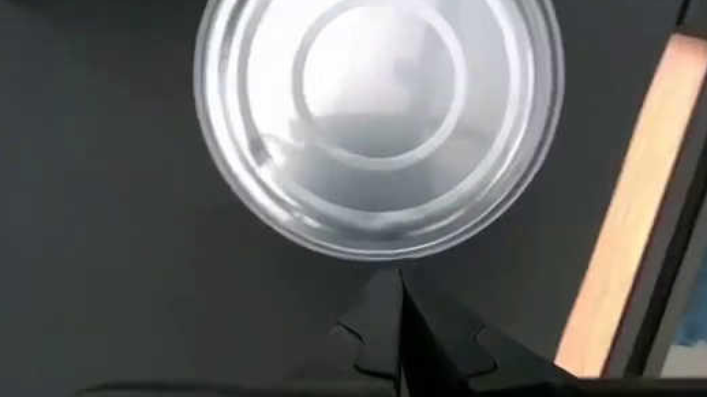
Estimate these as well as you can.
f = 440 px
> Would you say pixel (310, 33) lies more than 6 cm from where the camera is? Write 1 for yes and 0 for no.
1
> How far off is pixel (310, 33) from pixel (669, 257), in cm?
~13.7 cm
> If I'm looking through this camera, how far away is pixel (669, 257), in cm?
Somewhere near 14.5 cm.
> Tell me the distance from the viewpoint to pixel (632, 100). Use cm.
The camera is 14.0 cm from pixel (632, 100).
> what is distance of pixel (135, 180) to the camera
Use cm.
Estimated at 13.8 cm.
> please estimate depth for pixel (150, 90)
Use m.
About 0.136 m.
